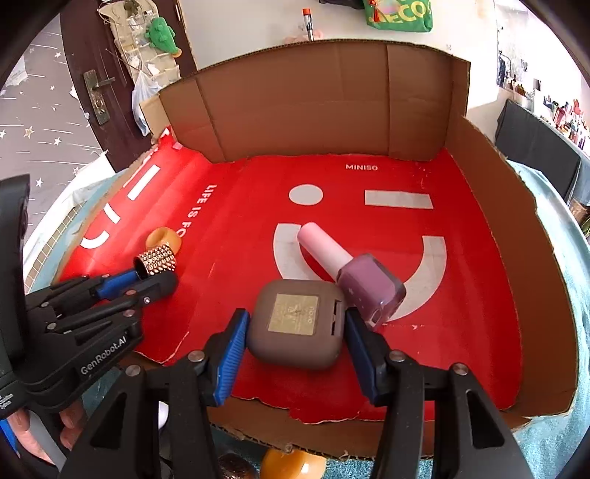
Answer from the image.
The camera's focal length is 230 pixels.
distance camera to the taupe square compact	10.7 cm
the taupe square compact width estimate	4.7 cm
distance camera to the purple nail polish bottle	11.2 cm
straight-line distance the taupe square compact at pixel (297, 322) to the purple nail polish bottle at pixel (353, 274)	3.7 cm
